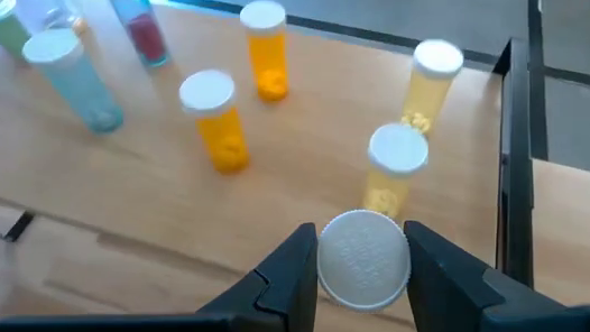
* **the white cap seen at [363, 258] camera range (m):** 0.094
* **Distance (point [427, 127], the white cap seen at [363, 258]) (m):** 0.163
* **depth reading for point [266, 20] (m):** 0.213
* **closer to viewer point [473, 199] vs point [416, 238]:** point [416, 238]
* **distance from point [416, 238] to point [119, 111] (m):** 0.225
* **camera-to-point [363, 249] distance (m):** 0.095
